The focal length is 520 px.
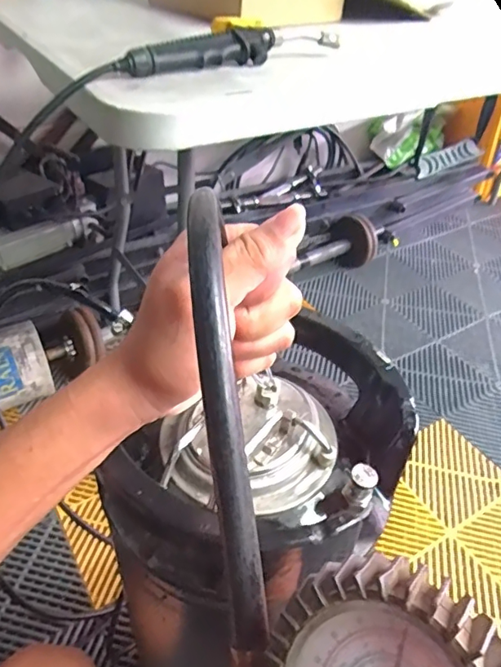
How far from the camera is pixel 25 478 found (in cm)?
26.1

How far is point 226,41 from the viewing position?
0.575 m

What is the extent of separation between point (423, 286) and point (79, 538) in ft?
3.857

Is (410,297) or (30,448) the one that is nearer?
(30,448)

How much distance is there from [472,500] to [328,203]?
38.46 inches

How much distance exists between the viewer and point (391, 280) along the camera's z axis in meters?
1.615

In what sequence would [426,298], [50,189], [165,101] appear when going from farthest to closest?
[426,298], [50,189], [165,101]

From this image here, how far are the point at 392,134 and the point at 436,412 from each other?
1094 mm

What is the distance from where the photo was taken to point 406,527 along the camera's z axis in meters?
0.965

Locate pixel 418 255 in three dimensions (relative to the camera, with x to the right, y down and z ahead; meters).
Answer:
(0.553, -0.257, 1.730)

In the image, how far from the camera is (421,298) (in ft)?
5.066

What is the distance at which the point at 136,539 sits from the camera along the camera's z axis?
330 millimetres

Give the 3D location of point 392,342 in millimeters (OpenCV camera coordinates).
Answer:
(380, 23, 1400)

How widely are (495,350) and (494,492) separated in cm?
46.5

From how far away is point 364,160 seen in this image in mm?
1875

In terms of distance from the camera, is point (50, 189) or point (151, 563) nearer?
point (151, 563)

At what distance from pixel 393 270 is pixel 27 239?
1071mm

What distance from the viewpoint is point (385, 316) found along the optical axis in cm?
147.7

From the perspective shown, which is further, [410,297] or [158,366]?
[410,297]

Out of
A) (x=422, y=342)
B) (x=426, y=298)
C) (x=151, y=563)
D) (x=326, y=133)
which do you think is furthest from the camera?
(x=326, y=133)

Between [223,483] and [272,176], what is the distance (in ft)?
5.497

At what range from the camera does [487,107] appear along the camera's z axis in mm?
718

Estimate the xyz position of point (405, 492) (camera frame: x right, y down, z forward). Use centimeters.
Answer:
(30.3, 31.1, 102.2)
